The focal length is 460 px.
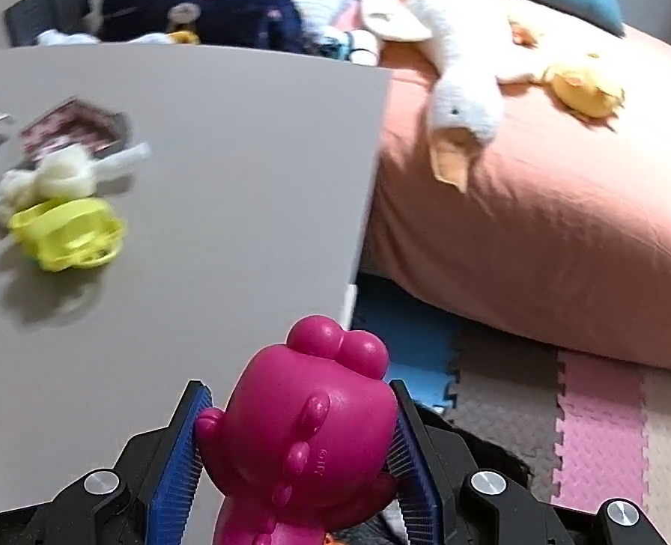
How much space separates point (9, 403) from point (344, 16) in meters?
0.985

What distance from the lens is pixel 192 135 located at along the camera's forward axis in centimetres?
30.9

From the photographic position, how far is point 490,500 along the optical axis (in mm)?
71

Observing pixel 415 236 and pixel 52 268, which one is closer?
pixel 52 268

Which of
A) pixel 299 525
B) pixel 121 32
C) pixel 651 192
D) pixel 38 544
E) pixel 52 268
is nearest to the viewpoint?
pixel 38 544

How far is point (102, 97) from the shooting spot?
33.6 cm

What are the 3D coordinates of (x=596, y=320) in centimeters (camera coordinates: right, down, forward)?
(61.9, 10.7, 96.5)

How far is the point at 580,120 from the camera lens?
946 mm

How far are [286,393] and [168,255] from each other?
17.8 cm

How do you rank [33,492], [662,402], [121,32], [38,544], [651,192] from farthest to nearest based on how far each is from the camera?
[662,402] > [651,192] > [121,32] > [33,492] > [38,544]

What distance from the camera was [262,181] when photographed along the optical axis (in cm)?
28.5

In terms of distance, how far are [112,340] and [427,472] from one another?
0.180 m

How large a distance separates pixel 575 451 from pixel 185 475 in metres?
1.105

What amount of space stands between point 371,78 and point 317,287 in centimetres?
23.0

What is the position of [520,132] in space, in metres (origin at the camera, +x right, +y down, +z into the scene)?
(0.379, -0.286, 0.861)

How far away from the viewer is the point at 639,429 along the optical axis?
0.970m

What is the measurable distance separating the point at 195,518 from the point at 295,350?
117 millimetres

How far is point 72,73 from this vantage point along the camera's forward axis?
1.190 feet

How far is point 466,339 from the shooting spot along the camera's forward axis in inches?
42.96

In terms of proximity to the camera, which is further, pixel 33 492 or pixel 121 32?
pixel 121 32

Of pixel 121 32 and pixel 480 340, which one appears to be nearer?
pixel 121 32

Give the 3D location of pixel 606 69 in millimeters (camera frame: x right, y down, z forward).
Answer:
(684, -507, 932)

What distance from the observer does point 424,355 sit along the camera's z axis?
3.475ft
